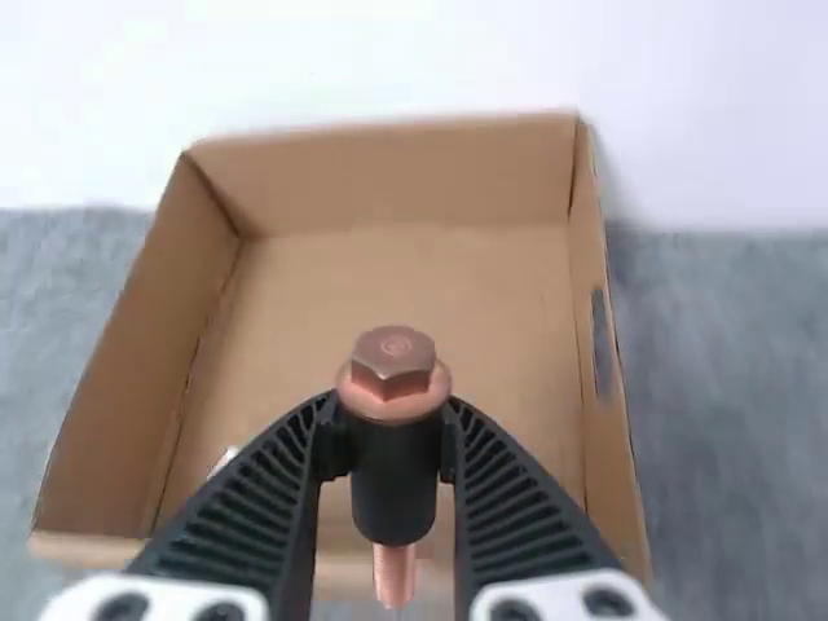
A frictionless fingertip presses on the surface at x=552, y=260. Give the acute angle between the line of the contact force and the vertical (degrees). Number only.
6

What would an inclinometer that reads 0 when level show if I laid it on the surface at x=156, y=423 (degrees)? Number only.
88

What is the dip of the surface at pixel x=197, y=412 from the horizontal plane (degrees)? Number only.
24

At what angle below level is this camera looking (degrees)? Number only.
54

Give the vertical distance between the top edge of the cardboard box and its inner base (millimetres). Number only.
62

